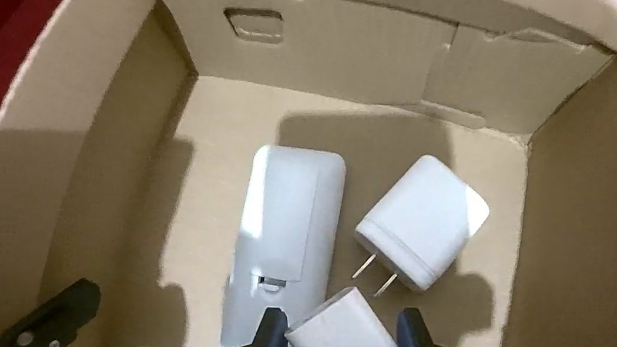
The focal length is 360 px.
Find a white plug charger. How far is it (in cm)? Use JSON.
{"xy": [422, 222], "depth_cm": 15.2}
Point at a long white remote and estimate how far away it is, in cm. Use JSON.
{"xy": [285, 228], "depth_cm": 16.2}
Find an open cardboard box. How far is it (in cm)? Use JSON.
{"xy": [602, 228], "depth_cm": 10.7}
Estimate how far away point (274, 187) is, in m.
0.166
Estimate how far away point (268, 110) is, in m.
0.193
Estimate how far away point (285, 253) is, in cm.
15.9
